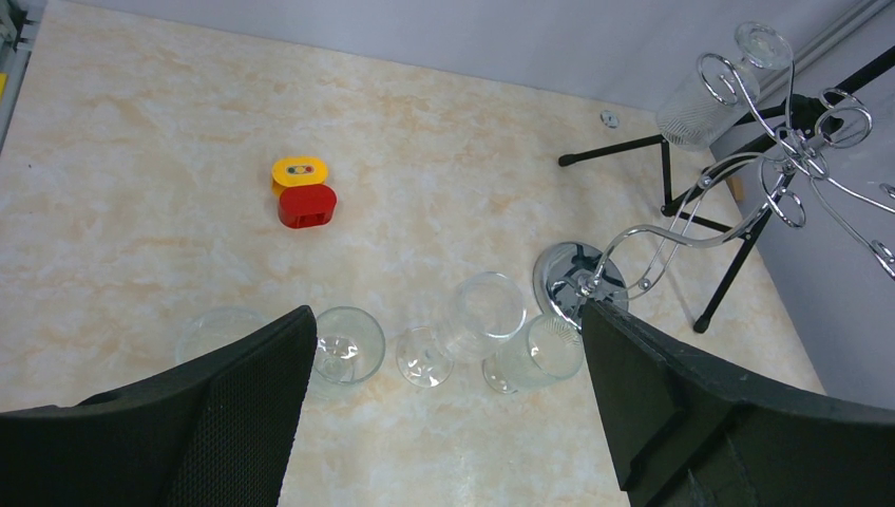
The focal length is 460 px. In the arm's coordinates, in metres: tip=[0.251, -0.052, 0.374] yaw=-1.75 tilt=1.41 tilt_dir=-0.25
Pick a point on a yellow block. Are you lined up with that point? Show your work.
Yellow block: pixel (300, 171)
Going straight down, the gripper lands at: (325, 447)
Gap right in the picture: about -0.074 m
Gap up in the picture: about 0.290 m
Picture right, in the arm's axes = (cos(yaw), sin(yaw)) = (cos(-1.75), sin(-1.75)) = (-0.178, -0.984)
Picture up, in the arm's axes = (-sin(yaw), cos(yaw)) = (0.984, -0.178)
Move = gap right * picture right + gap up * picture up = -0.074 * (-0.178, -0.984) + 0.290 * (0.984, -0.178) = (0.299, 0.021) m
New position = tip + move = (0.251, -0.052) + (0.299, 0.021) = (0.550, -0.031) m
Length of the move = sqrt(0.299^2 + 0.021^2) = 0.300 m
Lined up (within 0.02 m)? 0.300 >= 0.02, so no
